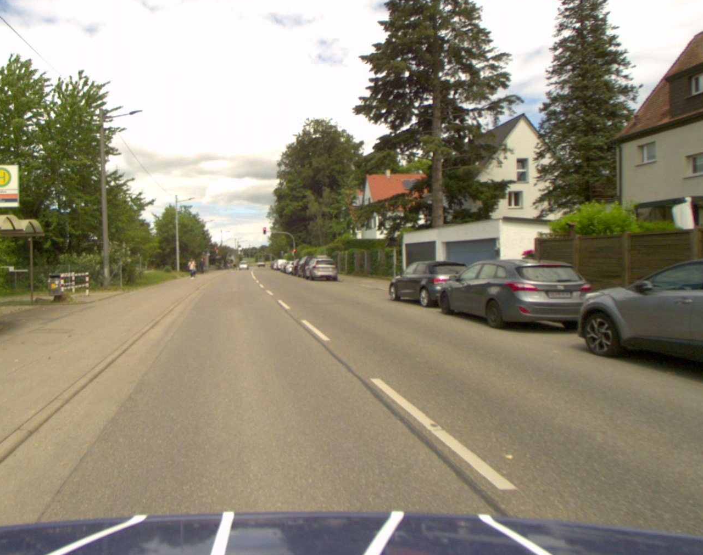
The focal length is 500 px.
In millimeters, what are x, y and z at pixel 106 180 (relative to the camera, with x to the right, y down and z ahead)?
(-12153, -4763, 22433)

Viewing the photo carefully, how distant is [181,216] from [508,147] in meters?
35.5

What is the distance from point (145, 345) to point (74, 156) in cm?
2225

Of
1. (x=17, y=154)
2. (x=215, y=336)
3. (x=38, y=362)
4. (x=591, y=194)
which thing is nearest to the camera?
(x=38, y=362)

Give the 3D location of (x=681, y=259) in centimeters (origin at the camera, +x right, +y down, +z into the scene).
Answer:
(701, -44, 1342)

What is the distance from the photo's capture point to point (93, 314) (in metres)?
13.0

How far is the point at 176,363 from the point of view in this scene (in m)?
7.67

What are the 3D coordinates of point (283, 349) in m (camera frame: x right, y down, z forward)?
(-1.33, 1.31, 9.05)

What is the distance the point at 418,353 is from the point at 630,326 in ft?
9.71

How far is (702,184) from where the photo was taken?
23.4m

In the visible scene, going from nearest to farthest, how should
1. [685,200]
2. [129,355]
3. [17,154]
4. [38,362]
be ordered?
[38,362] → [129,355] → [17,154] → [685,200]

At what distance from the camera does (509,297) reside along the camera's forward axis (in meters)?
11.5

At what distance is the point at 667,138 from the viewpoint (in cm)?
2476

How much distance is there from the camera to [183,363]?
302 inches

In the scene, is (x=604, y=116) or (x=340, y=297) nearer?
(x=340, y=297)

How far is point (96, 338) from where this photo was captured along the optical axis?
9.36m

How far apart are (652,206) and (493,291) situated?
15408mm

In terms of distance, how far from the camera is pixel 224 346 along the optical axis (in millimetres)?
9199

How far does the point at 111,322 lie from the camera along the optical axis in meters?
11.7

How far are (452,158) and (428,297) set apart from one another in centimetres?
1893

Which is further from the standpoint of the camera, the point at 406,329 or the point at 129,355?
the point at 406,329

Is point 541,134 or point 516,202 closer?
point 541,134

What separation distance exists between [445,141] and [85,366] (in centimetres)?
3379
